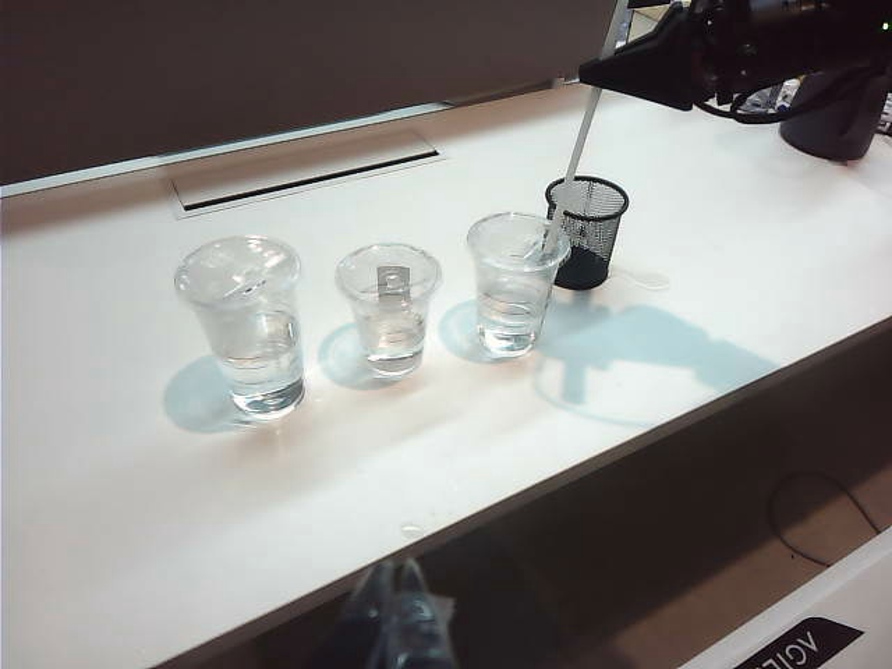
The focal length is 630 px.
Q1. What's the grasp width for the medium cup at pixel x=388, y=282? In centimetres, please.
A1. 7.9 cm

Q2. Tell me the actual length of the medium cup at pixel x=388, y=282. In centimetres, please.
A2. 12.0 cm

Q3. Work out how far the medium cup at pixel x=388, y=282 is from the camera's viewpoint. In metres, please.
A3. 0.578 m

